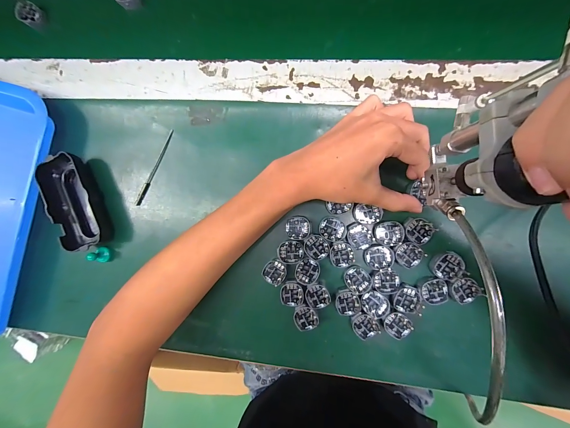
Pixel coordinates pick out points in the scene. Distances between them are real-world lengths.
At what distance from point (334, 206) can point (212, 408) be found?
1.05m

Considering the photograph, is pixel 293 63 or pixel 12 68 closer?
pixel 293 63

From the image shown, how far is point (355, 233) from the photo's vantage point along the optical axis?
261mm

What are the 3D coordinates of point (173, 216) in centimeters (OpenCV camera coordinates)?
(-13.1, 0.3, 29.3)

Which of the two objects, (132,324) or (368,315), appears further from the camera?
(368,315)

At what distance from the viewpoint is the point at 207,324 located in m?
0.29

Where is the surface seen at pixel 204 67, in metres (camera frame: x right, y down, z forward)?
(-0.092, -0.168, 0.284)

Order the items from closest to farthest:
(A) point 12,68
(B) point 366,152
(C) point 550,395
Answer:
1. (B) point 366,152
2. (C) point 550,395
3. (A) point 12,68

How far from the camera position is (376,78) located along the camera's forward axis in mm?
261

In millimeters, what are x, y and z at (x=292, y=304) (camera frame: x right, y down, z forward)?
(9, 99, 269)

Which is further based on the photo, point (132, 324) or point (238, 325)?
point (238, 325)

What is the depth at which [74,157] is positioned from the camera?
0.29m

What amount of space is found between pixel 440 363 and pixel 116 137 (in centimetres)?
44.4

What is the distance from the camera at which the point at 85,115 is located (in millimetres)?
302

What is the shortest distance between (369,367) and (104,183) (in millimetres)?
376

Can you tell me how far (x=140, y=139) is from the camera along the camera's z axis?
29.3 centimetres

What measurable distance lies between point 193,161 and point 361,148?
189mm

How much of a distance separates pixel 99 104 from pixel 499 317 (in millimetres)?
427

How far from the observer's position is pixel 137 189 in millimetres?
296

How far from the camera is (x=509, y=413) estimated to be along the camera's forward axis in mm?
930

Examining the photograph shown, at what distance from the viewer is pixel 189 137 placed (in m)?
0.28

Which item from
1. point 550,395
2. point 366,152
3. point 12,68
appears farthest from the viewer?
point 12,68

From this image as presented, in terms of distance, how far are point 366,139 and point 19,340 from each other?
155.9 centimetres
